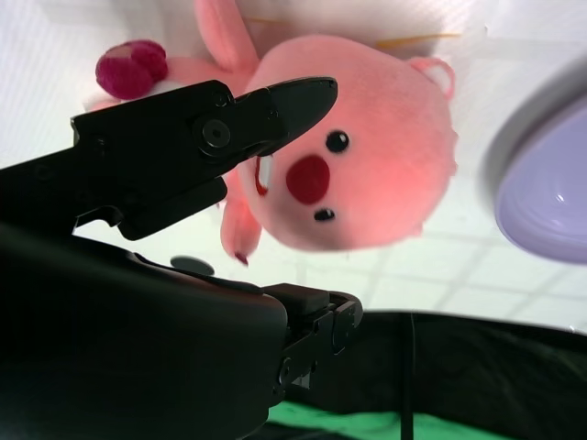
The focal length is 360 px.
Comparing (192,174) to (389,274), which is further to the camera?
(389,274)

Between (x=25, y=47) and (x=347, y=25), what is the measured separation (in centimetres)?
20.7

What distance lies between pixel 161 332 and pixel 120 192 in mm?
30

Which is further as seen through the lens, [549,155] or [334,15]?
[549,155]

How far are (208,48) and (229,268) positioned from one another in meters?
0.30

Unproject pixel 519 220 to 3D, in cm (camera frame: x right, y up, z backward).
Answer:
(17.5, 0.2, -28.0)

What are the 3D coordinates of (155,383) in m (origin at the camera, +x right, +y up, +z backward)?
(-0.025, -0.028, -0.063)

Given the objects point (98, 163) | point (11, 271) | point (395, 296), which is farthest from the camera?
point (395, 296)

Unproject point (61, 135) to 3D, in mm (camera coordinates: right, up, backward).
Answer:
(-193, 72, -295)

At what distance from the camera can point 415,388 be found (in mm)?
741

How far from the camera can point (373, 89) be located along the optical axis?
158 millimetres

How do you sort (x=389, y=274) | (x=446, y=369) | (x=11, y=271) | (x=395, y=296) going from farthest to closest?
(x=446, y=369)
(x=395, y=296)
(x=389, y=274)
(x=11, y=271)

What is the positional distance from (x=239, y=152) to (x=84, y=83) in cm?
22.2

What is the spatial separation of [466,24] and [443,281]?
0.976 ft

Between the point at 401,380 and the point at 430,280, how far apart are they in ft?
1.44

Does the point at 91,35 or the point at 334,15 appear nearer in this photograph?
the point at 334,15

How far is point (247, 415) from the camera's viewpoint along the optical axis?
81 mm

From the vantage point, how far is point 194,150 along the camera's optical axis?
3.30 inches

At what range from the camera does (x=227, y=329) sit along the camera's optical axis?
0.07 meters

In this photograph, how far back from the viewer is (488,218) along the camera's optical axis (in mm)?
317

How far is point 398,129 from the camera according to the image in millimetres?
157

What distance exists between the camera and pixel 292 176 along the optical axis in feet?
0.53

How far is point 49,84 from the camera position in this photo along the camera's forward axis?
0.835ft
